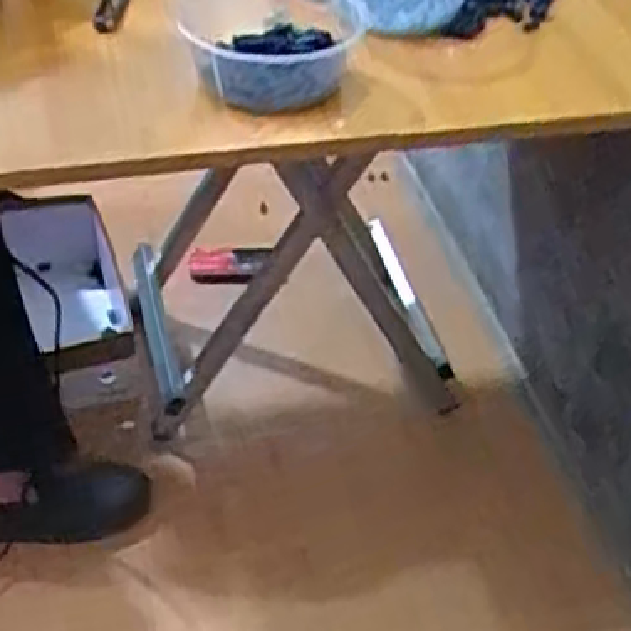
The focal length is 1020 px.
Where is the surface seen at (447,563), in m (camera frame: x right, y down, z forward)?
(0.151, 0.284, 1.167)

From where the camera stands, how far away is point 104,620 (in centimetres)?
107.9

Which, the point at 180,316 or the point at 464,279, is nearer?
the point at 180,316

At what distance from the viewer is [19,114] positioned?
1037 millimetres

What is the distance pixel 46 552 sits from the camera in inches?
44.56

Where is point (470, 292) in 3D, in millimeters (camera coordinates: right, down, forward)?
(249, -35, 1668)

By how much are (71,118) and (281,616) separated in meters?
0.572

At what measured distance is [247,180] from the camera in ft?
4.600

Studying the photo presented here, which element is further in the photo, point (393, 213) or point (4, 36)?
point (393, 213)

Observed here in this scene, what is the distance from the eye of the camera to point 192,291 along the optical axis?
1513 millimetres

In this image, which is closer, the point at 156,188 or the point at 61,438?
the point at 61,438

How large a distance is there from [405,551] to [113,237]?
64.3 centimetres

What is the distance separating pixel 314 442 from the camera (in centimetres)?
129.8

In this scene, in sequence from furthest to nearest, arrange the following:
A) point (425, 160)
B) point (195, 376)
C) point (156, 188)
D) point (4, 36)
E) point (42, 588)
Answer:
point (425, 160), point (156, 188), point (195, 376), point (42, 588), point (4, 36)

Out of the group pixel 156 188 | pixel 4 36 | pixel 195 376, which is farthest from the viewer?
pixel 156 188

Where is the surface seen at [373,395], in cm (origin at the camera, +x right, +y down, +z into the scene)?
(7.5, 10.4, 132.9)

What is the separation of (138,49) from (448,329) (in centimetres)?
92.8

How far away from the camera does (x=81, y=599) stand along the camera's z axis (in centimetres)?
109.7

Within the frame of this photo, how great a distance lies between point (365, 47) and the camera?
2.658ft

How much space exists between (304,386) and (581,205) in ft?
1.406

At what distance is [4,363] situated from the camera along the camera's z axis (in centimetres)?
109.8

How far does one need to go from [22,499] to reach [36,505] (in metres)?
0.017

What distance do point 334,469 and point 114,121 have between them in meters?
0.499
